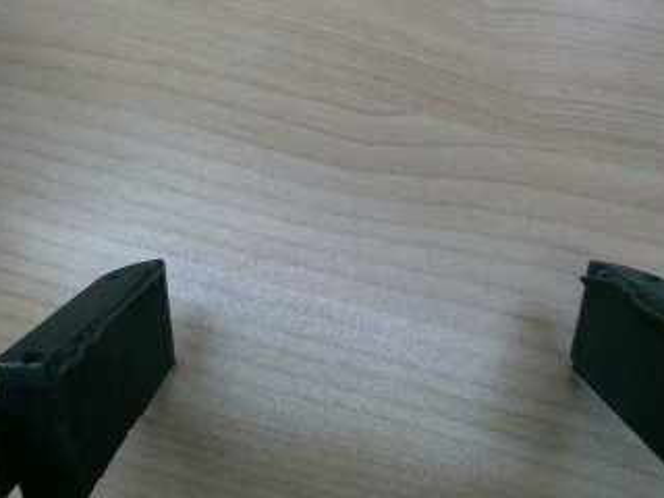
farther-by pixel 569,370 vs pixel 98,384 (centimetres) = 3.8
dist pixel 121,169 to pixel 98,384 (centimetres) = 7.2
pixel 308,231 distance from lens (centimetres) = 11.2
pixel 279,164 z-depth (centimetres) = 11.8
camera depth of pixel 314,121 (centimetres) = 12.3
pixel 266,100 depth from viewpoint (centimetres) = 12.6
